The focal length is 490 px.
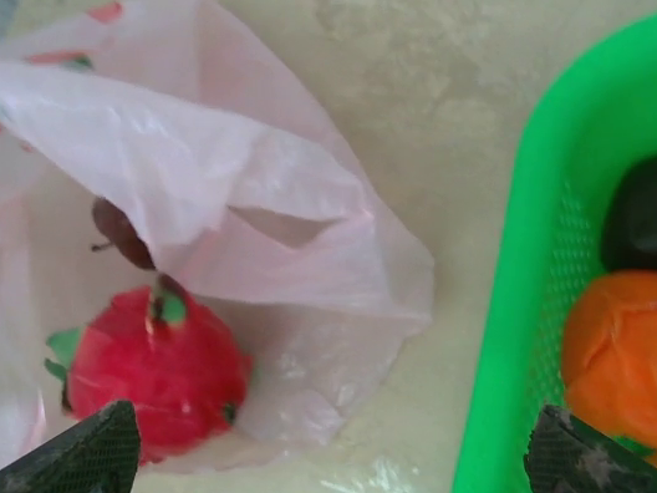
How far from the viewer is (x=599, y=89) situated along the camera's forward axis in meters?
0.19

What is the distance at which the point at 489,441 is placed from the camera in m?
0.17

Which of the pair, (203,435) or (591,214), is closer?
(591,214)

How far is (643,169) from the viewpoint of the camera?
212 mm

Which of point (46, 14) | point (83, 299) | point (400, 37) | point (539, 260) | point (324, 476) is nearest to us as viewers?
point (539, 260)

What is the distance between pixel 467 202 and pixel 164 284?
0.18m

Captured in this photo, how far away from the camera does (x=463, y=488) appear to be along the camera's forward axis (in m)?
0.16

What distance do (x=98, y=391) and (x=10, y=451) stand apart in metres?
0.24

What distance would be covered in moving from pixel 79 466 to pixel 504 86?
1.004 ft

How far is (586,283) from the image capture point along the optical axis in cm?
21.8

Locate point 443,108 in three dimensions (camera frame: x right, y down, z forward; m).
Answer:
(0.075, -0.089, 0.321)

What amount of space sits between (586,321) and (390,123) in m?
0.19

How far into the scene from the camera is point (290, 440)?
30.1 centimetres

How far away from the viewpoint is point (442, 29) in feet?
1.11

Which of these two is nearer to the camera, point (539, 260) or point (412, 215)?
point (539, 260)

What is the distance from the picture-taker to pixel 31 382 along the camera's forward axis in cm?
40.9

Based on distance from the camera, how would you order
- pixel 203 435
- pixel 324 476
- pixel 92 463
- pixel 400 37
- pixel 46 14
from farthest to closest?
1. pixel 46 14
2. pixel 400 37
3. pixel 324 476
4. pixel 203 435
5. pixel 92 463

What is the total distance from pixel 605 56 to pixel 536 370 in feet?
0.40

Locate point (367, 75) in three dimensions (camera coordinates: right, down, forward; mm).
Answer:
(28, -123, 356)

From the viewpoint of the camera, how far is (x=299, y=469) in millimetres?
293

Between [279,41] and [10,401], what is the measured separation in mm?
378

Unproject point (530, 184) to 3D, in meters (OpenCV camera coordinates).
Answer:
(0.076, -0.023, 0.185)
